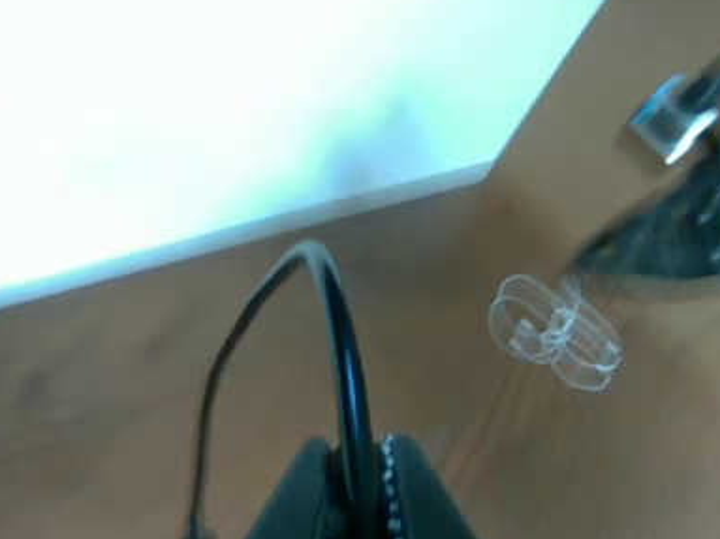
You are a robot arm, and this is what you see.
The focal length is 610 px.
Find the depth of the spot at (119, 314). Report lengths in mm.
561 mm
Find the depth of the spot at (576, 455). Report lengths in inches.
26.7 in
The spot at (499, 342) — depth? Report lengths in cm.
75.4 cm
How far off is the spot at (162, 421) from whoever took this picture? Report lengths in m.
0.510 m
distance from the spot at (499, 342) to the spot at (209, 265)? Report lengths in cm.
35.9 cm
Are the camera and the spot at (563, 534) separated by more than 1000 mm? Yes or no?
no
